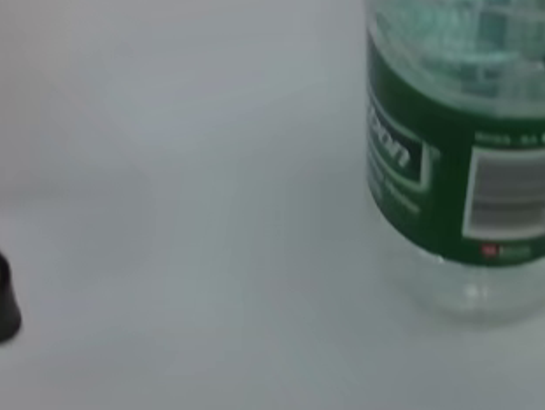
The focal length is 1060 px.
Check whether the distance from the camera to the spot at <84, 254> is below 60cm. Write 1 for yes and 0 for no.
1
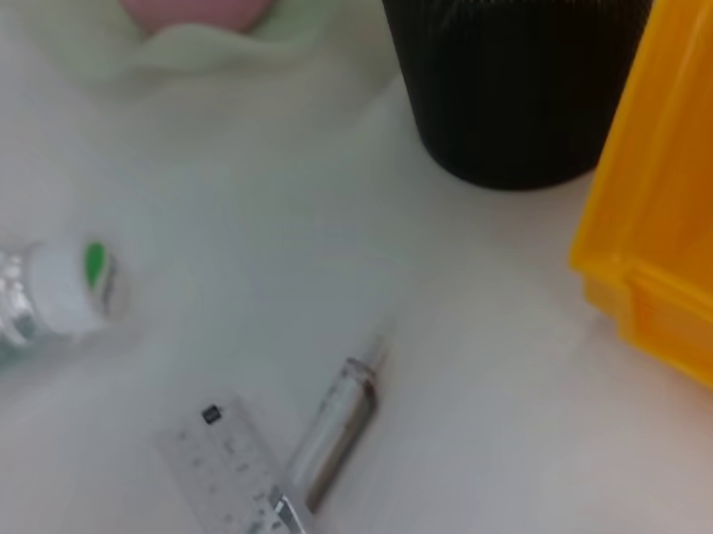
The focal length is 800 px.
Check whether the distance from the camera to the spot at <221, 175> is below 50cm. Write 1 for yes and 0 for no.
1
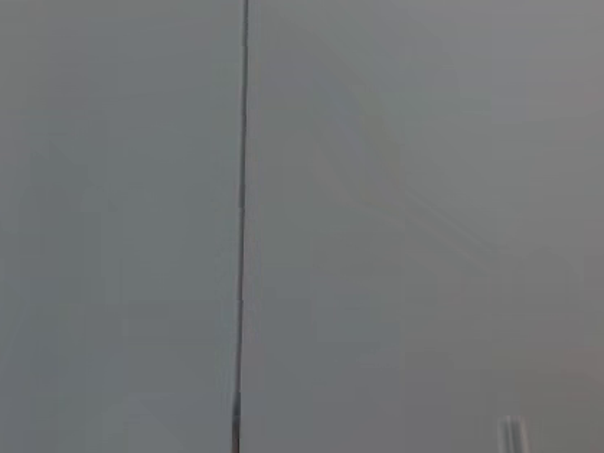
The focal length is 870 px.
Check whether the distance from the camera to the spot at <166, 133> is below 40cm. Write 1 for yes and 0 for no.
0
